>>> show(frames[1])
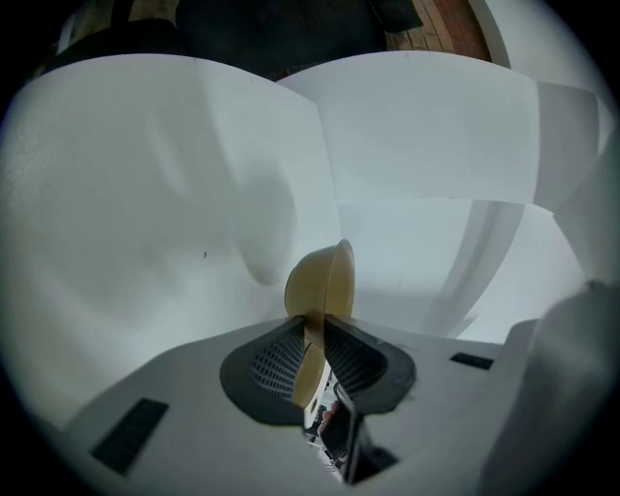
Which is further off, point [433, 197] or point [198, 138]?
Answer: Point [433, 197] lies farther out.
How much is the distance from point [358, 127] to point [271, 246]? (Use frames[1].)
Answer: 0.372 meters
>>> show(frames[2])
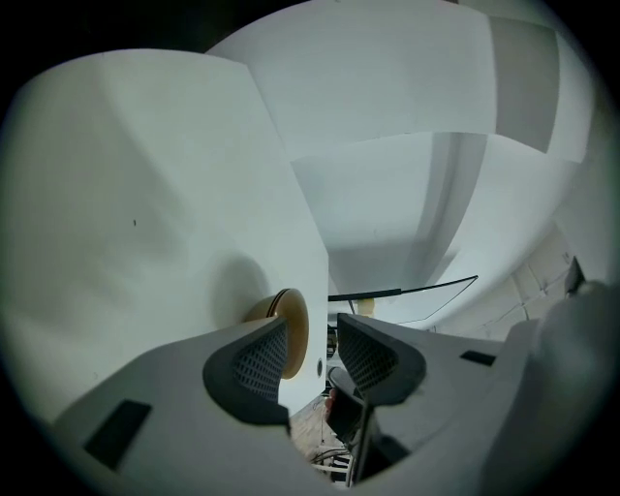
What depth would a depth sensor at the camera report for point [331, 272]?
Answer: The camera is 1.217 meters from point [331, 272].
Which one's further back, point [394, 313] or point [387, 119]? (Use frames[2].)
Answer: Point [394, 313] lies farther out.
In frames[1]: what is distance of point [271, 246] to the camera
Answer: Close to 0.176 meters.
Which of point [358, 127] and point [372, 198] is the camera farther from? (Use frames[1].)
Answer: Point [372, 198] is the farther one.
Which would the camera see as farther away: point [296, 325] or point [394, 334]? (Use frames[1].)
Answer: That's point [296, 325].
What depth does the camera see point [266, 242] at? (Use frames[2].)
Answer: That's 0.254 meters.
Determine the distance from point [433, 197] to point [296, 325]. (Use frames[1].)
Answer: ~0.475 meters
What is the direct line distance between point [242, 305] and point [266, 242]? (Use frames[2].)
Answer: Approximately 0.116 meters.
